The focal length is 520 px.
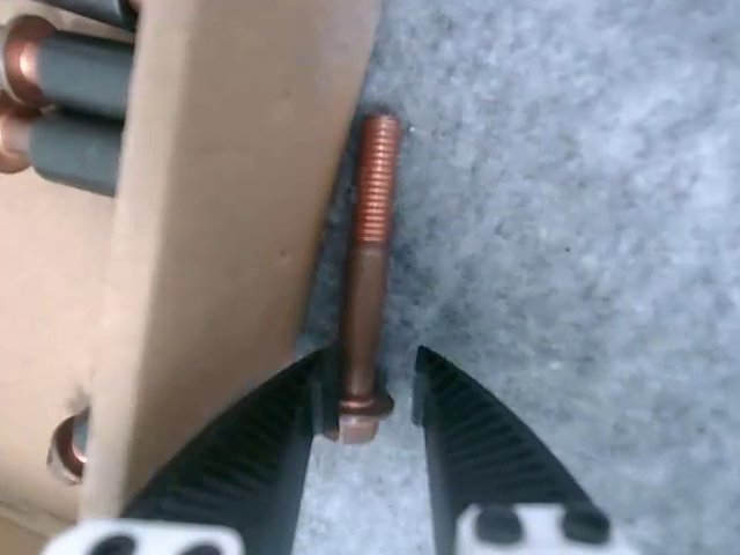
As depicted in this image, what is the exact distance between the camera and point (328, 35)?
9.0 cm

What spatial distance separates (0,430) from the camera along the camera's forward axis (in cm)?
17.1

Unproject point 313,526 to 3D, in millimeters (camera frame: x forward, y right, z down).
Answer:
(149, -16, 71)

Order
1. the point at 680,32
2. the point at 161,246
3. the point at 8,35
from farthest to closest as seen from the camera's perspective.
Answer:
the point at 8,35, the point at 680,32, the point at 161,246

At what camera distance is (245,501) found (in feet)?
0.277

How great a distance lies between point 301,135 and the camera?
94 millimetres

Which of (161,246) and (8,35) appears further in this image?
(8,35)

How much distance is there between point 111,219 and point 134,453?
87mm

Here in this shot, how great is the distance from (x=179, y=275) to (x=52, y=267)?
0.342ft

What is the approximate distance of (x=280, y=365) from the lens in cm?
13.1

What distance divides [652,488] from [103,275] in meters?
0.152

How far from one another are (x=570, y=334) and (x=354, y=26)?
0.265ft

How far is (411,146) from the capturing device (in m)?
0.120

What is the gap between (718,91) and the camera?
0.337ft

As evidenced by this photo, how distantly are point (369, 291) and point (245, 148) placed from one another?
52mm

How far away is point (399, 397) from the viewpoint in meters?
0.134

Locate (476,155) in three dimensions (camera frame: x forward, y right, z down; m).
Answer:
(0.117, 0.024, -0.027)

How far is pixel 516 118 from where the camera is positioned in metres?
0.113

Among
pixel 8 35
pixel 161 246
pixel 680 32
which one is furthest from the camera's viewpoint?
pixel 8 35

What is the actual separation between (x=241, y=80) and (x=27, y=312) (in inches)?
5.09

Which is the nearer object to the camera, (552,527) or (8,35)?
(552,527)

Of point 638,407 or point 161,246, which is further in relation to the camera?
point 638,407

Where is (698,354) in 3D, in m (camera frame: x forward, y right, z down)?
(0.114, 0.072, 0.017)
